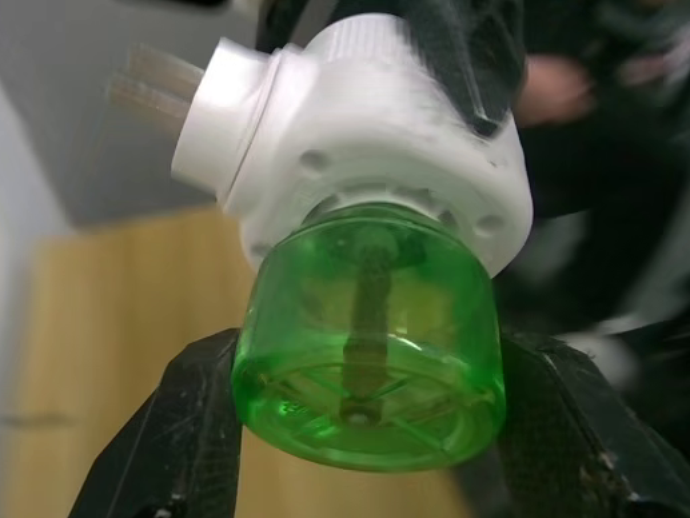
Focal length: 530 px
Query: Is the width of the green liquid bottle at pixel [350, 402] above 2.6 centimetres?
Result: Yes
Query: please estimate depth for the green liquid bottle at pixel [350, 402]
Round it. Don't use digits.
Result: Eight centimetres
